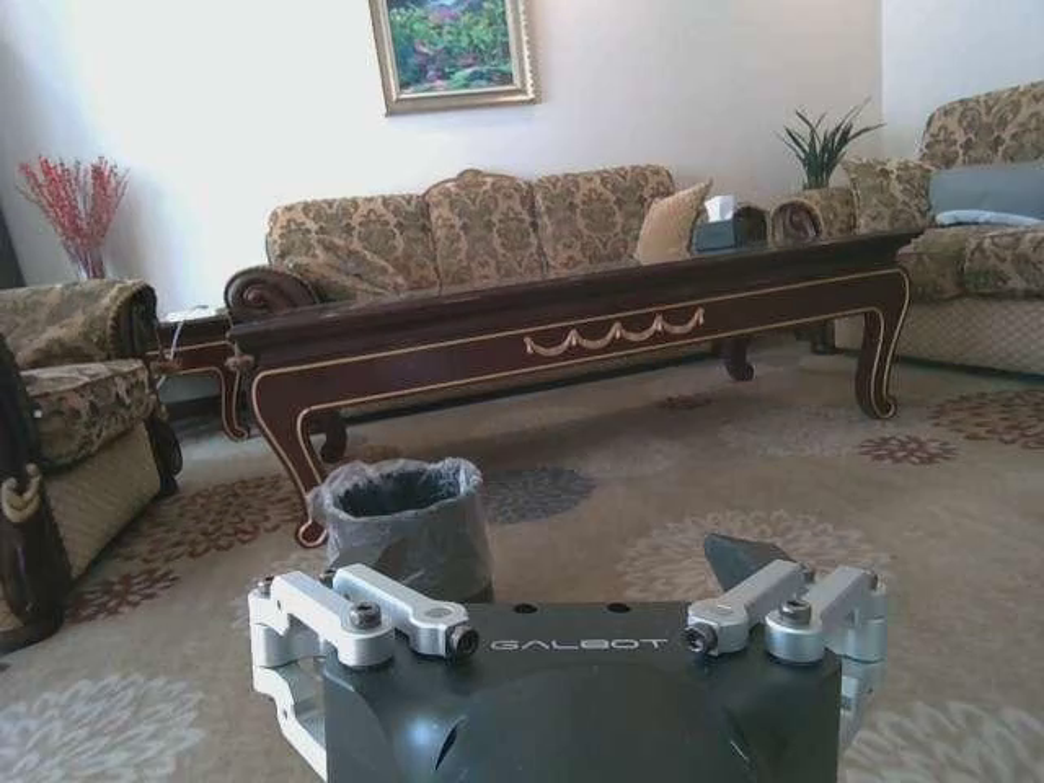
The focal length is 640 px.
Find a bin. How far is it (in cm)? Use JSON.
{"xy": [400, 522], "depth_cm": 79.8}
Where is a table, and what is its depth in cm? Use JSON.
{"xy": [571, 327], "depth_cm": 142.5}
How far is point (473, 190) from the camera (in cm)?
301.2
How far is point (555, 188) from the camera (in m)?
3.07
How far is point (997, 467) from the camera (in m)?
1.28
